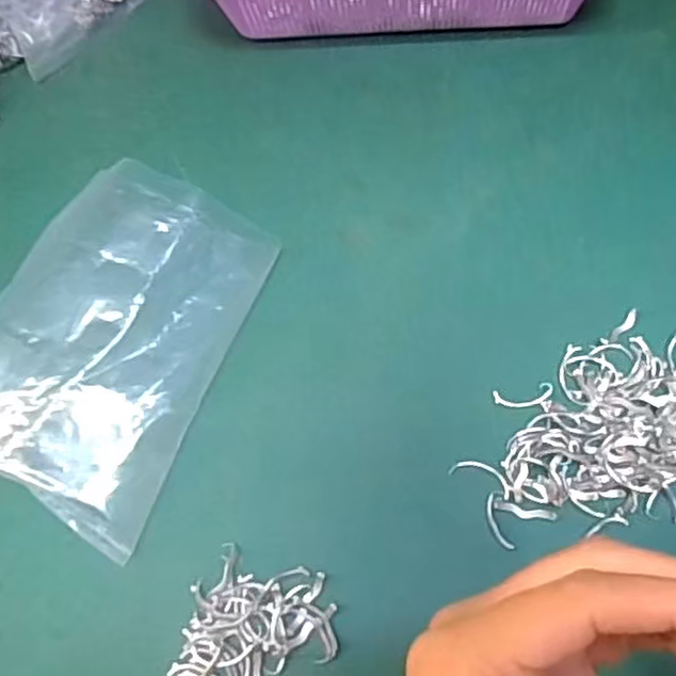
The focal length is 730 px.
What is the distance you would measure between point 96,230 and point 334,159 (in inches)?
6.24

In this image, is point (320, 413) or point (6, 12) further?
point (6, 12)

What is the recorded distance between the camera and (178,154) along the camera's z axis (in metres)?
0.49

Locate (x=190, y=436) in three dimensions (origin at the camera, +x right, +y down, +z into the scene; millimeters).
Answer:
(-79, 53, 409)

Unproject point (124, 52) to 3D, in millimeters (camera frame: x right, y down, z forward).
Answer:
(-152, -205, 526)

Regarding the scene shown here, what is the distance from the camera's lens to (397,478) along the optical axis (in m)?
0.40

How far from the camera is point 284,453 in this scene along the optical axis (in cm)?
41.0

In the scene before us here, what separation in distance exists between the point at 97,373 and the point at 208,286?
0.249 feet

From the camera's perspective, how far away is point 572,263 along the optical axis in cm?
43.2

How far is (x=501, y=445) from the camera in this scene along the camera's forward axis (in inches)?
15.56

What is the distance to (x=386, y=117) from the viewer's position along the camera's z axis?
488 mm

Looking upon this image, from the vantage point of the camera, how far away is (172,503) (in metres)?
0.40

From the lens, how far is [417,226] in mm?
453

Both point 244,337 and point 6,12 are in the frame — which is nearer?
point 244,337

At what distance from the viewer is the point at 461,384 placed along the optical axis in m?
0.41

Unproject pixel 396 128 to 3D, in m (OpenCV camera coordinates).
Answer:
(0.040, -0.142, 0.484)

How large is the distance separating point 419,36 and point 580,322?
0.811ft

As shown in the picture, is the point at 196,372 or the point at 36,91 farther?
the point at 36,91

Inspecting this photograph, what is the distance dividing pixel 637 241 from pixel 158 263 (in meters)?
0.28

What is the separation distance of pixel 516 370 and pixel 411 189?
138mm

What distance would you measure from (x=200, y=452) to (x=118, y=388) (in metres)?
0.06
